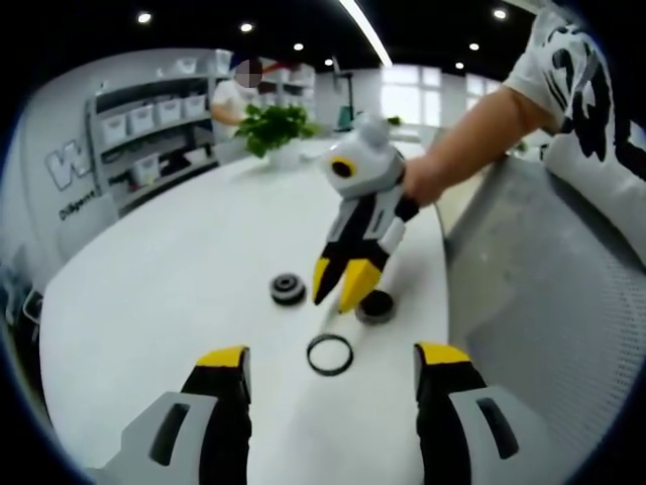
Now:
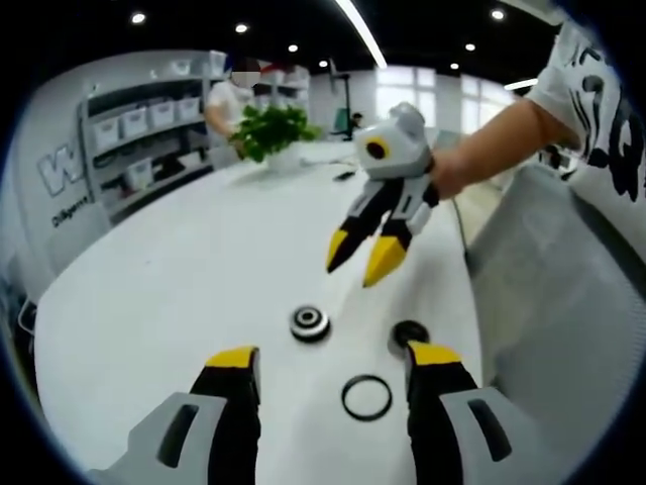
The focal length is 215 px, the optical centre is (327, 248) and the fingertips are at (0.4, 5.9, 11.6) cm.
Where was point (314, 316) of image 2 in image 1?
[290, 282]
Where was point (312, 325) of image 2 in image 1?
[288, 289]
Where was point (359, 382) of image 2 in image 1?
[324, 340]
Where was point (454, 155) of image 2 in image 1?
[428, 159]
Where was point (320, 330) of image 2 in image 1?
[295, 294]
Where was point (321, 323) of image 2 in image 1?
[297, 288]
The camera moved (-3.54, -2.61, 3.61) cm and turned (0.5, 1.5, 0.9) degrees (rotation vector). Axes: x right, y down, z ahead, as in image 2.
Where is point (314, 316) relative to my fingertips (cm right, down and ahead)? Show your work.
Match in image 1: (290, 282)
Lens distortion: small
Corrected for the turn = (290, 282) rotated by (-0.5, -1.5, -0.9) degrees = (285, 285)
Parallax in y = 285 - 316 = -31 px
Pixels from centre = 285 - 248 = 37 px
Depth = (focal length · move down - pixels from centre · move ahead) / parallax = (215 · (-2.61) - 37 · 3.61) / (-31) = (-561.15 - 133.57) / (-31) = -694.72 / (-31) = 22.4 cm
Right of the camera ≈ -1.5 cm
Down from the camera ≈ 7.4 cm
Offset = (right, down, depth) - fingertips = (-1.5, 7.4, 22.4) - (0.4, 5.9, 11.6) = (-1.9, 1.5, 10.8) cm
Between the fingers? no
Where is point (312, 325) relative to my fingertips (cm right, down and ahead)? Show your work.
Match in image 1: (288, 289)
Lens distortion: too large to triangulate
Depth ≈ 20.6 cm
Right of the camera ≈ -1.6 cm
Down from the camera ≈ 7.8 cm
Offset = (right, down, depth) - fingertips = (-1.6, 7.8, 20.6) - (0.4, 5.9, 11.6) = (-2.0, 1.9, 9.0) cm
Between the fingers? no
